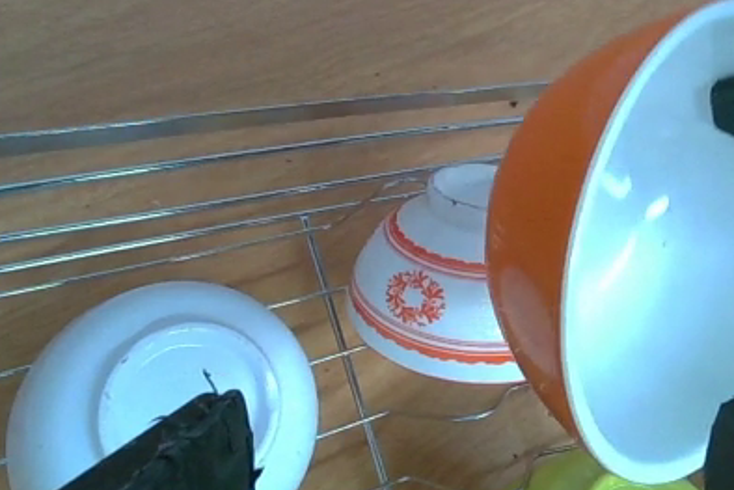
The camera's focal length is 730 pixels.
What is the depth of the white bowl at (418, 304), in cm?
30.7
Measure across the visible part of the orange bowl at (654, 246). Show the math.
Actual size ≈ 10.6 cm
Edge pixels: (630, 34), (689, 473)
Size in pixels = √((689 − 630)² + (473 − 34)²) = 443 px
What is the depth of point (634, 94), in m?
0.140
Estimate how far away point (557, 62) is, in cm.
51.9
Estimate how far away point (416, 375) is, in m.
0.373
